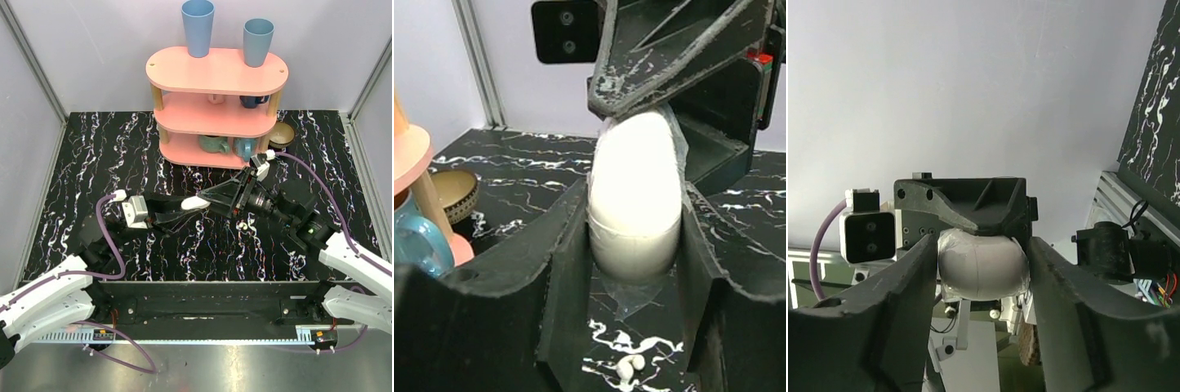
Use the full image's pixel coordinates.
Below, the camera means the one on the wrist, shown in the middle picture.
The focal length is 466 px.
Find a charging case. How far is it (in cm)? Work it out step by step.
Pixel: (636, 182)
Opposite edges: (588, 195), (681, 195)
Apparent size = 681 − 588 = 93 px
True size ≈ 2.3 cm
Depth = focal length × true size ÷ apparent size = 466 × 2.3 ÷ 93 = 11.5 cm
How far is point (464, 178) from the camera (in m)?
0.693
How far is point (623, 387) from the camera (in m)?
0.436
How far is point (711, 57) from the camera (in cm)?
15.8
